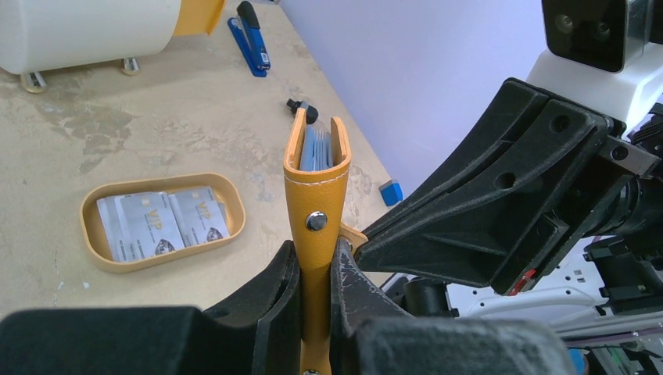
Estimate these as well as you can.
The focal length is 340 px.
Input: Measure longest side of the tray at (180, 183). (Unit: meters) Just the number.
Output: 0.190
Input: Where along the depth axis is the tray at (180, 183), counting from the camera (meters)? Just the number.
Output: 0.468
